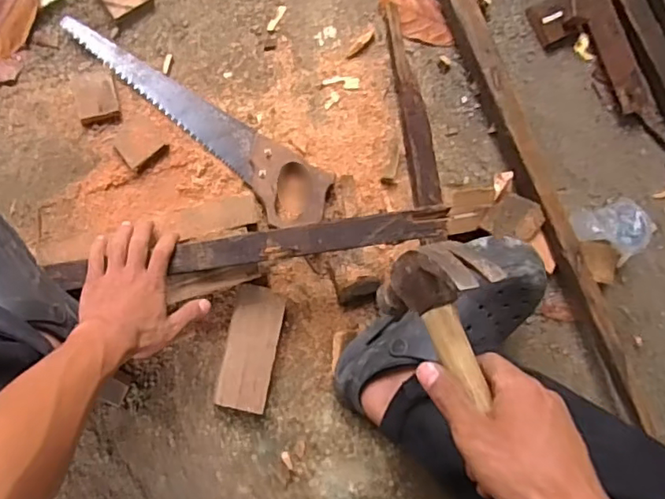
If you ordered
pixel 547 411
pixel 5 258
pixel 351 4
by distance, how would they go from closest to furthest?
pixel 547 411 → pixel 5 258 → pixel 351 4

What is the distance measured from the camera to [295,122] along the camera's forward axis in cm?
74.6

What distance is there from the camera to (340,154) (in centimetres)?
75.4

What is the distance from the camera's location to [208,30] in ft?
2.404

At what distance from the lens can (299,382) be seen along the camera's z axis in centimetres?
72.7

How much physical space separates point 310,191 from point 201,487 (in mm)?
394

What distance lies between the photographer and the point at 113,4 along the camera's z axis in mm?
692

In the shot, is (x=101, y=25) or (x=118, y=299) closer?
(x=118, y=299)

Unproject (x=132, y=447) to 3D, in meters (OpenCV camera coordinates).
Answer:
(-0.248, 0.244, 0.664)

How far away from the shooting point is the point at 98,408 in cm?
65.8

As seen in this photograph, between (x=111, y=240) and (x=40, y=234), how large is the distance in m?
0.144

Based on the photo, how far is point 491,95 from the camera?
782mm

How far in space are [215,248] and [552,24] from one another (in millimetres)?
562

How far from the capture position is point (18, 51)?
0.674 metres

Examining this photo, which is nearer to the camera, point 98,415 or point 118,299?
point 118,299

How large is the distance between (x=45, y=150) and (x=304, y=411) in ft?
1.537

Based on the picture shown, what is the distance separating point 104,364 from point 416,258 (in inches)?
10.06

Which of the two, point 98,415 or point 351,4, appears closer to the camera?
point 98,415

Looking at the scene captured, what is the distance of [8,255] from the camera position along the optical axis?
0.489m

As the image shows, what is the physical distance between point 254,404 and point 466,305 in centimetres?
26.6

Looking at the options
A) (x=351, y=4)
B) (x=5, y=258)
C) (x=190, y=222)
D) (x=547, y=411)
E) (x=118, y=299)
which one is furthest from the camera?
(x=351, y=4)

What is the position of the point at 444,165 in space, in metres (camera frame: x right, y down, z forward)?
(0.142, -0.113, 0.800)

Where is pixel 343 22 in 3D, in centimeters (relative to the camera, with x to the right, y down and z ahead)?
(0.7, -30.3, 77.1)
